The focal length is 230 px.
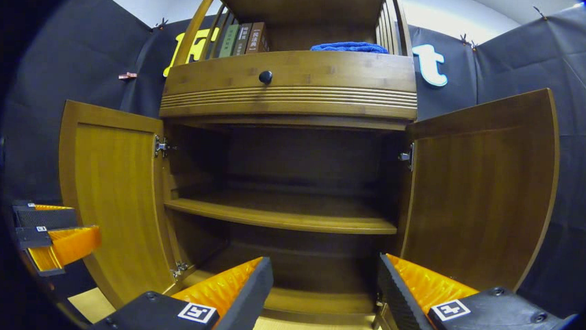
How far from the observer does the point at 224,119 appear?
0.167 meters

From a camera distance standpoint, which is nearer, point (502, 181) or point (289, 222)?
point (502, 181)

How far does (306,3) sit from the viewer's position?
23.7cm

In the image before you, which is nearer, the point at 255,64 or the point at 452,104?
the point at 255,64

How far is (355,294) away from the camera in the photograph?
0.653 ft

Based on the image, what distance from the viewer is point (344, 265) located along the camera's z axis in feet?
0.897

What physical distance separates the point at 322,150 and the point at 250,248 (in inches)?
7.86

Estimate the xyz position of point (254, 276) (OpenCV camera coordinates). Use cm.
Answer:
(-2.5, 7.3, 11.2)

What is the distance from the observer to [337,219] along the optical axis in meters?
0.176

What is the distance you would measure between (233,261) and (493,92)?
23.97 inches

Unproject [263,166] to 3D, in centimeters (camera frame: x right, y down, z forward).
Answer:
(-4.2, 0.3, 30.5)

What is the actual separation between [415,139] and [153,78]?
1.613 feet

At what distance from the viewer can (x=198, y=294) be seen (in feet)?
0.281

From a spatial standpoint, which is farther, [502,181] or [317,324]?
[317,324]

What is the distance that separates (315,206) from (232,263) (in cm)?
15.2

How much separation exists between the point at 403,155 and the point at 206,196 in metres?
0.205

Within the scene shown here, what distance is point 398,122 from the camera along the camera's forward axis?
0.140 m

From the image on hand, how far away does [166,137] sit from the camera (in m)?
0.185

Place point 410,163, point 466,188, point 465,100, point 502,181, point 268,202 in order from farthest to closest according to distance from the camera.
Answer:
point 465,100 → point 268,202 → point 410,163 → point 466,188 → point 502,181

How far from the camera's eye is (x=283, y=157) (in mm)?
300

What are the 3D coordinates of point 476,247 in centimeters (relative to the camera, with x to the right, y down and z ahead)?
(7.6, 4.1, 6.2)

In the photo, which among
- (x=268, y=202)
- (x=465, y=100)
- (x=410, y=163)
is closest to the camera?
(x=410, y=163)

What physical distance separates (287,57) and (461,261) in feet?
0.618
